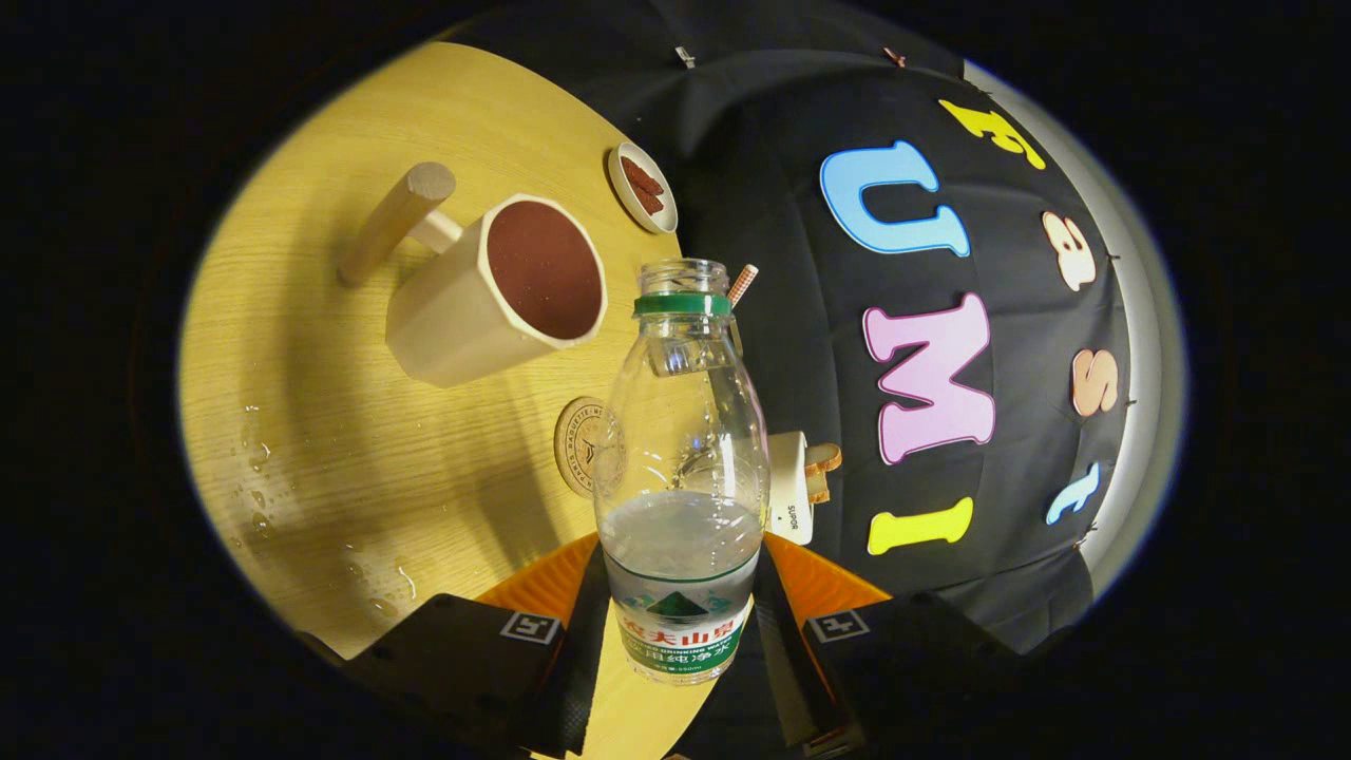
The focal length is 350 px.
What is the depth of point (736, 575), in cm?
10.0
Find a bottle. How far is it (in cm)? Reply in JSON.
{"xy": [682, 450], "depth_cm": 9.6}
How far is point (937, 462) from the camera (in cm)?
60.5
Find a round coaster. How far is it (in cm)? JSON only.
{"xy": [578, 431], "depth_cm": 26.5}
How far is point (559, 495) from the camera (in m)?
0.23
